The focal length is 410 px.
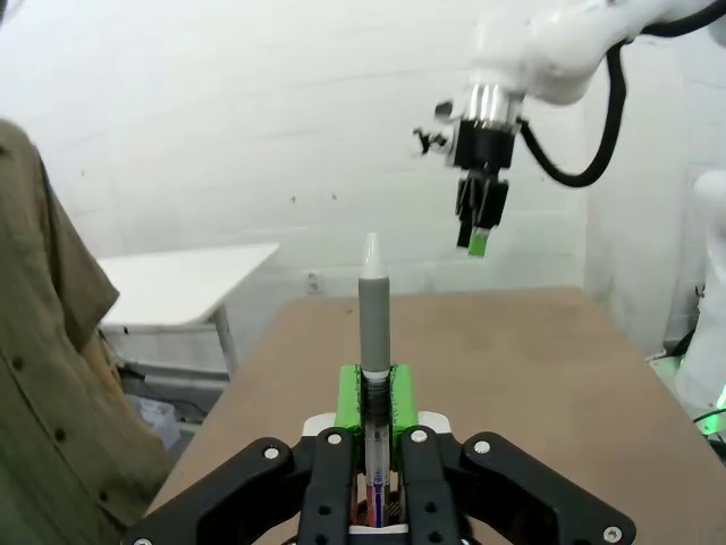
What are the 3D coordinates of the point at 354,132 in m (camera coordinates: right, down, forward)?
(-0.029, -0.576, 1.576)

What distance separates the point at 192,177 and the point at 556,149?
1.552 meters

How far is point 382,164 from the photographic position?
1604 millimetres

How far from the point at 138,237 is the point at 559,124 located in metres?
1.977

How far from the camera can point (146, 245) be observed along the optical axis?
185.7 centimetres

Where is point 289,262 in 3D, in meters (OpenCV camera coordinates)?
(-0.316, -0.061, 1.793)

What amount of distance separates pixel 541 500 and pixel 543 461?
13.36 inches

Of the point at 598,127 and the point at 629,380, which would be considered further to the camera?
the point at 598,127

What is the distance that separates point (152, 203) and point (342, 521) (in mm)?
2012

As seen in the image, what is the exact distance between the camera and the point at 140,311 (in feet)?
2.660

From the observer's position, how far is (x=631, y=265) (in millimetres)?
1505

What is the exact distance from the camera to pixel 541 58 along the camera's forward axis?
392mm

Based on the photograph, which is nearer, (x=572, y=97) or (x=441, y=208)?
(x=572, y=97)

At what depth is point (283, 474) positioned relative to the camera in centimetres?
9.6

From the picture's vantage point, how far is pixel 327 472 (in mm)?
93

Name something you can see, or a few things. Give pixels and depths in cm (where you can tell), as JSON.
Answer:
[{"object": "white wall", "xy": [228, 136], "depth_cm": 163.5}, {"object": "grey pen", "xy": [373, 300]}]

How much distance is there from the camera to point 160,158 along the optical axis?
170.1 cm

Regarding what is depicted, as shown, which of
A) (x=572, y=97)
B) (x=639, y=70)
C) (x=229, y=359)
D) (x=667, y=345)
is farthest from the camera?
(x=667, y=345)
